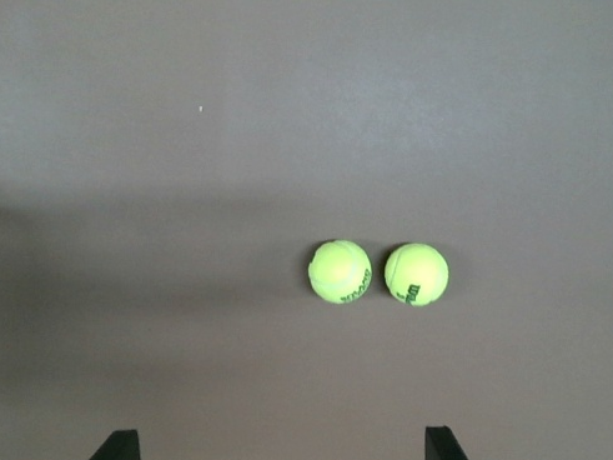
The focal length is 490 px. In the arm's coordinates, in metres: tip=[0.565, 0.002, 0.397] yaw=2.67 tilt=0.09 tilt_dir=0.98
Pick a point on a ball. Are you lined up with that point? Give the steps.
Ball: pixel (341, 271)
Going straight down, the gripper lands at: (305, 242)
Gap right in the picture: about 0.037 m
Gap up in the picture: about -0.019 m
Picture right, in the arm's axes = (cos(yaw), sin(yaw)) = (cos(2.67), sin(2.67)) = (-0.891, 0.454)
Picture up, in the arm's axes = (-sin(yaw), cos(yaw)) = (-0.454, -0.891)
Move = gap right * picture right + gap up * picture up = 0.037 * (-0.891, 0.454) + (-0.019) * (-0.454, -0.891) = (-0.024, 0.034) m
Goal = tip + move = (0.565, 0.002) + (-0.024, 0.034) = (0.541, 0.036) m
Length of the move = sqrt((-0.024)^2 + 0.034^2) = 0.042 m
Lined up (within 0.02 m)? 0.042 >= 0.02, so no
